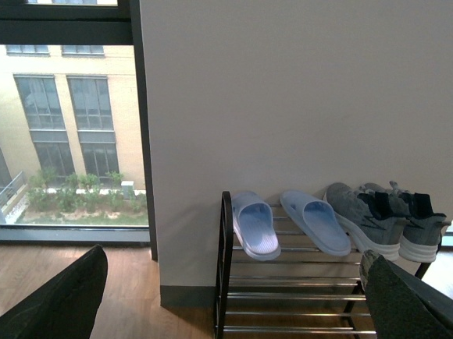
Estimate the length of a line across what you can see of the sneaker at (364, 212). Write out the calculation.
Actual size: about 11.4 cm
Edges: (356, 246), (369, 194)
Size in the image = sqrt((369 - 356)^2 + (246 - 194)^2) = 54 px
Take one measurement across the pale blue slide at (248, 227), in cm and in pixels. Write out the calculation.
Actual size: about 8.8 cm
Edges: (234, 231), (272, 222)
Size in the image = sqrt((272 - 234)^2 + (231 - 222)^2) = 39 px
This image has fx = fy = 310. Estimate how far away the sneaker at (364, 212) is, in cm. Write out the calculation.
Depth = focal length * actual size / size in the image = 310 * 11.4 / 54 = 65.4 cm
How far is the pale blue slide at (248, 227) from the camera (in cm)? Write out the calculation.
Depth = focal length * actual size / size in the image = 310 * 8.8 / 39 = 69.9 cm
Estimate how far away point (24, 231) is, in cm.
149.3
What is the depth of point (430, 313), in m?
0.072
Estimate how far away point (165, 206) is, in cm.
78.7
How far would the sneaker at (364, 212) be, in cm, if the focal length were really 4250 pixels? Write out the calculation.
Depth = focal length * actual size / size in the image = 4250 * 11.4 / 54 = 897.2 cm
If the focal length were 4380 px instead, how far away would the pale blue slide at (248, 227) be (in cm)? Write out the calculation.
Depth = focal length * actual size / size in the image = 4380 * 8.8 / 39 = 988.3 cm
